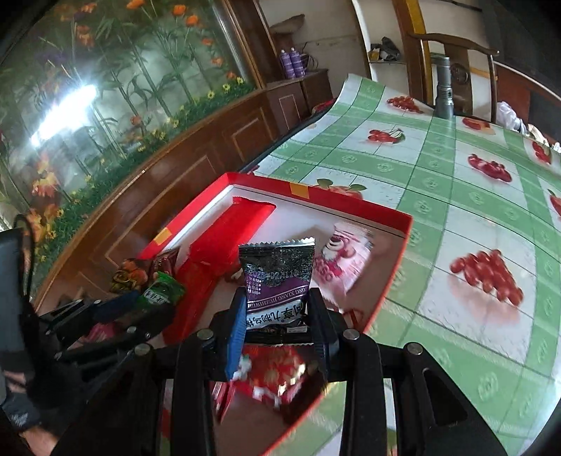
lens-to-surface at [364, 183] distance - 9.8 inches
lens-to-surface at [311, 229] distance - 8.4 inches
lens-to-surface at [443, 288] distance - 5.4 inches
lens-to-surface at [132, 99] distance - 25.6 inches
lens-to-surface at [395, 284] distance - 6.2 inches
